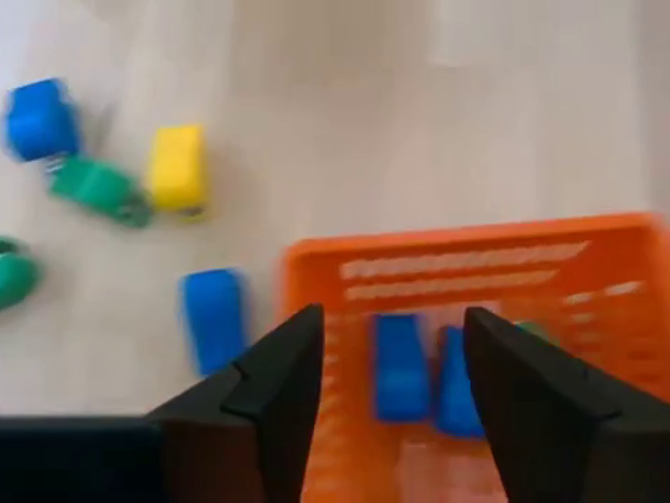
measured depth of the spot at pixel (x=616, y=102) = 194 mm
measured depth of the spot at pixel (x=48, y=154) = 188 mm
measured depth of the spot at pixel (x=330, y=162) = 196 mm
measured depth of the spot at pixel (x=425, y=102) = 199 mm
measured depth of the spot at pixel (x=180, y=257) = 191 mm
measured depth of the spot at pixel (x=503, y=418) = 84 mm
